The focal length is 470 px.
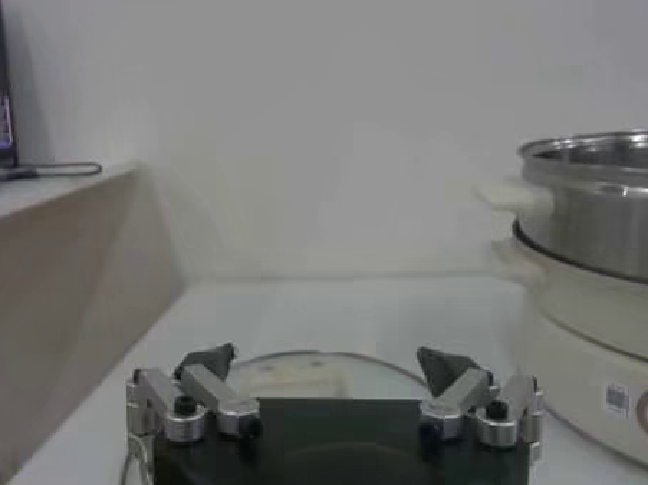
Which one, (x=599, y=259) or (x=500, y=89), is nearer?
(x=599, y=259)

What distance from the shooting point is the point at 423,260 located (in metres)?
0.74

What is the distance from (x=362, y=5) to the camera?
652mm

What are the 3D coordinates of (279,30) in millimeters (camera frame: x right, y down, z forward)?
(-65, -304, 674)

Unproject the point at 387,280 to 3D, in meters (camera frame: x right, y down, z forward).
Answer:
(0.095, 0.058, 0.722)

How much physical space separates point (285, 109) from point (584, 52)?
1.357 feet

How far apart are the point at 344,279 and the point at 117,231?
0.39 m

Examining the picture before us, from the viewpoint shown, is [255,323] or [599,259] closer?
[599,259]

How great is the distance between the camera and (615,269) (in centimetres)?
31.9

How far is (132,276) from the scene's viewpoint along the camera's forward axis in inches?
31.80

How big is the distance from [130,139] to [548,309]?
64.5 centimetres

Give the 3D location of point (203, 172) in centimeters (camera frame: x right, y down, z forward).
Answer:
(-19.2, -11.0, 74.4)

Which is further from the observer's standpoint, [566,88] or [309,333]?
[566,88]

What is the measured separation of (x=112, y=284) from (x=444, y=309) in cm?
56.4

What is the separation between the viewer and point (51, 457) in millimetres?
409

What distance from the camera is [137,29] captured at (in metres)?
0.69

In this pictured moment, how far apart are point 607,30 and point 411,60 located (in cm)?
25.2

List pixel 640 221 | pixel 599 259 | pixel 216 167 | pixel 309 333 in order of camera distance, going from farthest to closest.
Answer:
pixel 216 167
pixel 309 333
pixel 599 259
pixel 640 221

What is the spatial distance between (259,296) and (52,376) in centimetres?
49.7

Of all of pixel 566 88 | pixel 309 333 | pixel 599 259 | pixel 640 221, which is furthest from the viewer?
pixel 566 88

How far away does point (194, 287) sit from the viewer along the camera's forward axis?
2.472 feet

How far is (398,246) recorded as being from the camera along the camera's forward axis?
0.74 metres

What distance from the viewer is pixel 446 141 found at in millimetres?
689
